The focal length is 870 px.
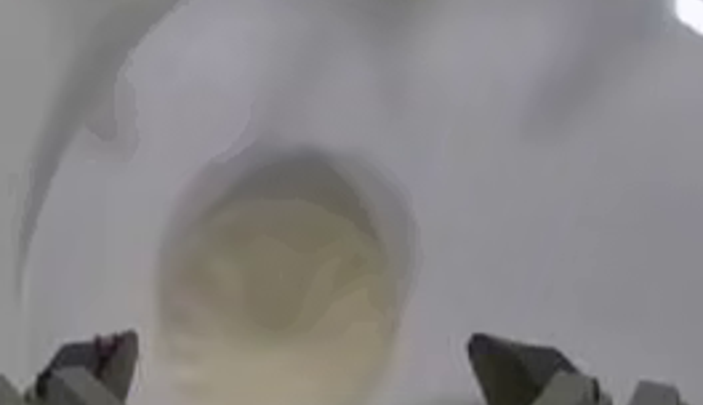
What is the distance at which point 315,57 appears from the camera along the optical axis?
0.297 meters

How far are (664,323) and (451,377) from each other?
0.264 ft

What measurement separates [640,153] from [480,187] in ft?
0.193

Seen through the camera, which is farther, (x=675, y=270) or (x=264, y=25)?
(x=675, y=270)

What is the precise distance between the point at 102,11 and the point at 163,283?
0.097 meters

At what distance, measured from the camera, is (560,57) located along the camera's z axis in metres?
0.312

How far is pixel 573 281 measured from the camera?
12.87 inches

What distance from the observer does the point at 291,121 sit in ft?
0.990

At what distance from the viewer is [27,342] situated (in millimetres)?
292

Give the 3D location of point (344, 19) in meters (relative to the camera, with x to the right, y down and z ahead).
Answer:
(-0.003, -0.062, 0.296)

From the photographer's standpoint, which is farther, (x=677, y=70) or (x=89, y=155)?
(x=677, y=70)

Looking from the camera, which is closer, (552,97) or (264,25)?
(264,25)

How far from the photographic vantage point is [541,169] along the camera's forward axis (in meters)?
0.319

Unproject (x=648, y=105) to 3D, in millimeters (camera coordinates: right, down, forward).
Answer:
(104, -35, 319)

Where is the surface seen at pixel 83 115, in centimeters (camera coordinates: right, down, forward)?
(-8.8, -2.8, 27.9)

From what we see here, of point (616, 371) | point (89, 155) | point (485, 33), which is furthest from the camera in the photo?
point (616, 371)

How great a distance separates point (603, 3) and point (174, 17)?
14.7 centimetres

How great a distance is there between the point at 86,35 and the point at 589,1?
0.175 meters

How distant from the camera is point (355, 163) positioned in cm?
30.9

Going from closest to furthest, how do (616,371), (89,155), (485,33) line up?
(89,155)
(485,33)
(616,371)

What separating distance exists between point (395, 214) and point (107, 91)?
0.358 feet

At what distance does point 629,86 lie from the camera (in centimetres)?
31.7

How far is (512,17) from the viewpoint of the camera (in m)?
0.306
